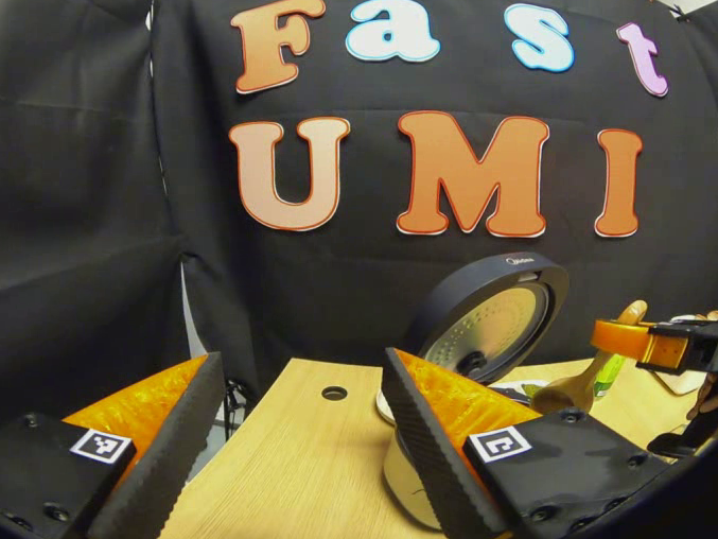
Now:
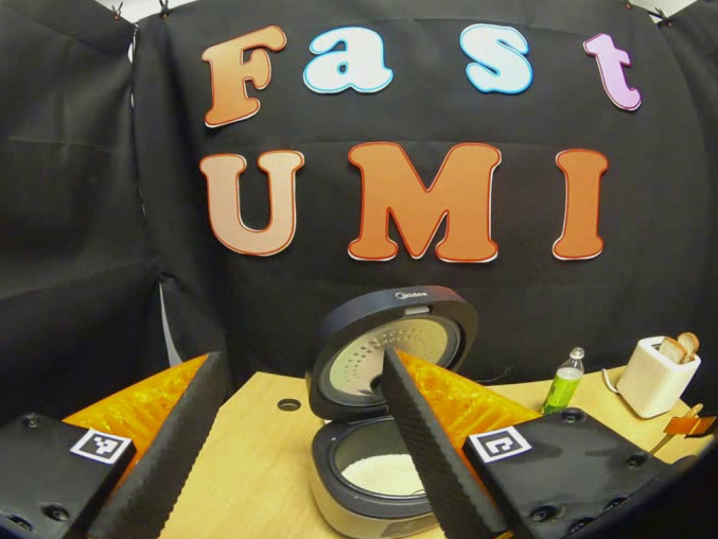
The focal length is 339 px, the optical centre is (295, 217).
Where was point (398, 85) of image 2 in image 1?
[445, 56]
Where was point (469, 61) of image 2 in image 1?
[514, 37]
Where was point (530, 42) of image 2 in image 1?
[569, 25]
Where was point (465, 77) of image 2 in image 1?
[511, 53]
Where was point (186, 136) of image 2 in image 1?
[212, 104]
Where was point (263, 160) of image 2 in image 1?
[304, 128]
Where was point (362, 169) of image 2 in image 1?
[412, 138]
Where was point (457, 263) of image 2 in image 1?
[507, 238]
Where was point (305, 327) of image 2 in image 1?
[348, 307]
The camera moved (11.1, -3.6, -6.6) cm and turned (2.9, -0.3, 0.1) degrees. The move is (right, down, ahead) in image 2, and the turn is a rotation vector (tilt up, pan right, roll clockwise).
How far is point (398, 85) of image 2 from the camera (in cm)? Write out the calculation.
Match in image 1: (445, 56)
Lens distortion: too large to triangulate
Depth ≈ 78.0 cm
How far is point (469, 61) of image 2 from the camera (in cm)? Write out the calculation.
Match in image 1: (514, 37)
Lens distortion: too large to triangulate
Depth ≈ 70.4 cm
